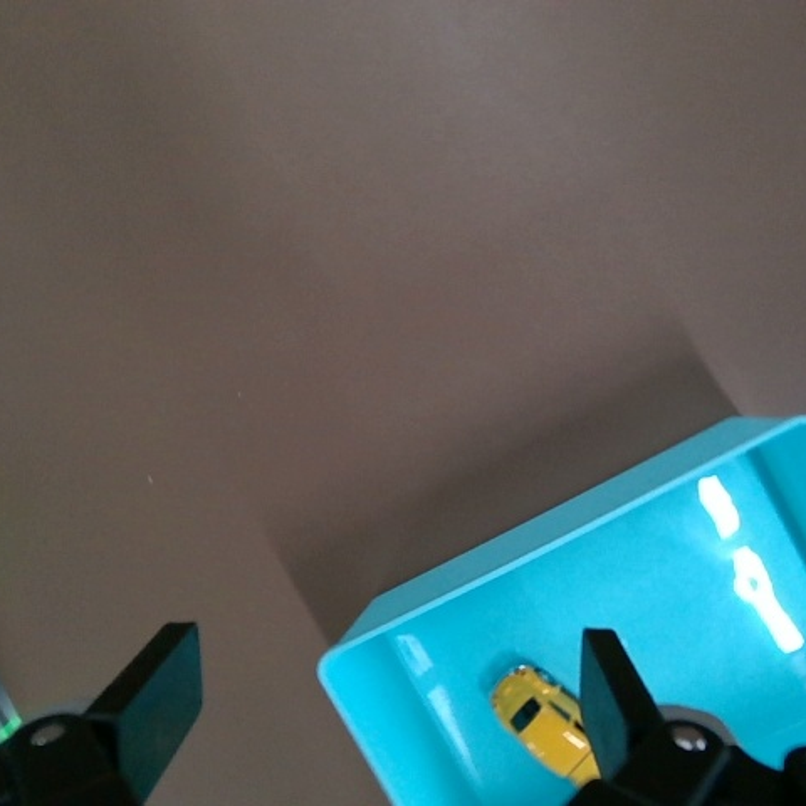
[INFO] fingertip-to-yellow beetle car at [533, 706] distance: 32.5 cm.
[INFO] depth at the turquoise bin at [739, 563]: 45.2 cm.
[INFO] the turquoise bin at [739, 563] left or right of hand: Right.
